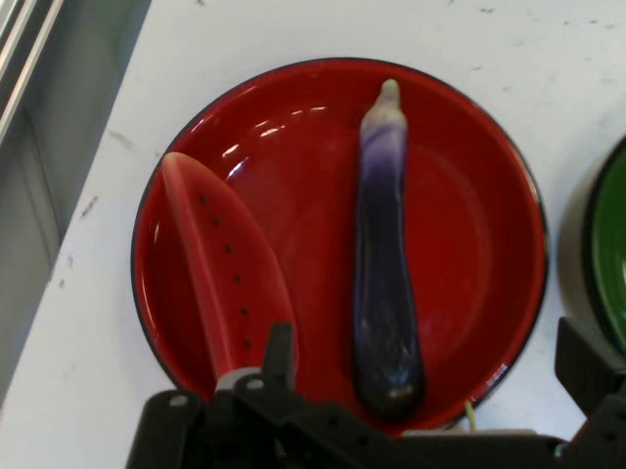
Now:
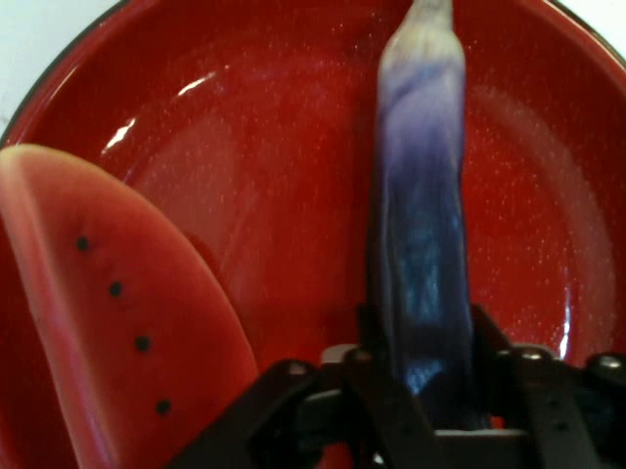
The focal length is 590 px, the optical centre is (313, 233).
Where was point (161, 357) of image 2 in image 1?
[235, 259]
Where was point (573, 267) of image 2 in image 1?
[472, 244]
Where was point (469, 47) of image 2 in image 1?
[415, 120]
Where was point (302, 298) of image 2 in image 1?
[313, 256]
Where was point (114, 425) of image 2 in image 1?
[212, 277]
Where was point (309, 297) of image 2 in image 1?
[317, 256]
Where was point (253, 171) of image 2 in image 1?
[291, 185]
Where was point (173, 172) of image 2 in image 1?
[246, 185]
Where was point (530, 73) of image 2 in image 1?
[447, 135]
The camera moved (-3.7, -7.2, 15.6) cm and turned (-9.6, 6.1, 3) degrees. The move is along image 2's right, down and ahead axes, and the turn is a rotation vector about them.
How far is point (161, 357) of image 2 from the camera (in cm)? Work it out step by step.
Match in image 1: (235, 259)
Lens distortion: small
With the camera's turn undone = (235, 259) rotated by (9.6, -6.1, -3) degrees = (168, 165)
Parallax in y = 165 - 357 = -192 px
Pixels from centre = 165 - 233 = -68 px
Depth = (focal length * move down - pixels from centre * move ahead) / parallax = (590 * (-7.2) - (-68) * 15.6) / (-192) = (-4248 - (-1060.8)) / (-192) = -3187.2 / (-192) = 16.6 cm
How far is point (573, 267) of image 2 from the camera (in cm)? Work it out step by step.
Match in image 1: (472, 244)
Lens distortion: small
With the camera's turn undone = (472, 244) rotated by (9.6, -6.1, -3) degrees = (405, 139)
Parallax in x = 405 - 573 = -168 px
Pixels from centre = 405 - 313 = 92 px
Depth = (focal length * move right - pixels from centre * move ahead) / parallax = (590 * (-3.7) - 92 * 15.6) / (-168) = (-2183 - 1435.2) / (-168) = -3618.2 / (-168) = 21.5 cm
